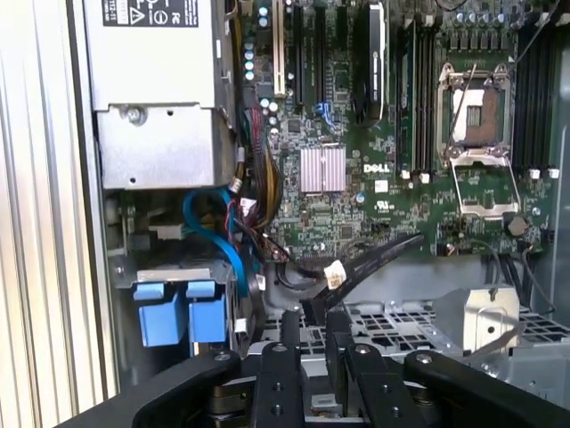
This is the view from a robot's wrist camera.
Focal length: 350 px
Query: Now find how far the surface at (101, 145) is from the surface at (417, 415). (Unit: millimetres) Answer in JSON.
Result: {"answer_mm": 193}
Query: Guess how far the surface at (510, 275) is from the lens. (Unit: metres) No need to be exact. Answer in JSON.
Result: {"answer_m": 0.38}
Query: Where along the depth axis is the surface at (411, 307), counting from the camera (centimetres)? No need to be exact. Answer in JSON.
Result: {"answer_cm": 38}
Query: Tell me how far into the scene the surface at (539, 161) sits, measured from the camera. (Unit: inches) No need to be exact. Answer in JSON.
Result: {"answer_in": 14}
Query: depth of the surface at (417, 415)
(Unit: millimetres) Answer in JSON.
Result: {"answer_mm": 77}
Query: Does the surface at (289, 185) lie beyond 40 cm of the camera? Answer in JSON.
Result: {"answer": false}
